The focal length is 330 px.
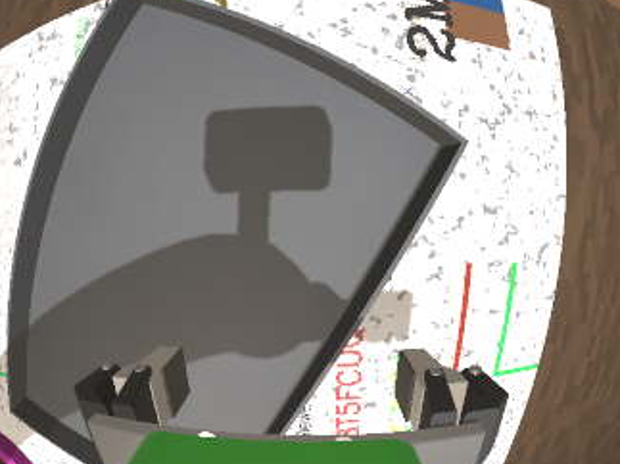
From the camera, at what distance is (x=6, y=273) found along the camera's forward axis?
15.8cm

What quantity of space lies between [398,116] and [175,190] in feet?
0.37

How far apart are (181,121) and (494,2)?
0.19 metres

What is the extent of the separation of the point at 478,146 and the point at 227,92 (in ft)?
0.42

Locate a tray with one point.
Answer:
[210,215]

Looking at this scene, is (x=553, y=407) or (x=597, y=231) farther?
(x=553, y=407)

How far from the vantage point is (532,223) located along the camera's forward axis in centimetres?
16.1

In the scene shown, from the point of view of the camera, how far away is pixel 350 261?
0.522 feet

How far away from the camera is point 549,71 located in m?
0.15

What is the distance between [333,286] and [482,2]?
18.7 centimetres

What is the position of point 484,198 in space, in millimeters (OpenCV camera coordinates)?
(93, -20, 159)

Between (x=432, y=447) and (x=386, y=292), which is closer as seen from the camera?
(x=432, y=447)

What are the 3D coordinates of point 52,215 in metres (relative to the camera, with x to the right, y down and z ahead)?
(-0.149, -0.015, 0.151)

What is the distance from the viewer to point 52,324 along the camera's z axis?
161mm

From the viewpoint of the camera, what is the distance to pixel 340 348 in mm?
143

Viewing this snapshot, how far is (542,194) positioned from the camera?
0.16 metres

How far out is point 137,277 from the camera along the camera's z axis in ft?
0.52

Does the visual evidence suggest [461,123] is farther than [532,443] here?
No
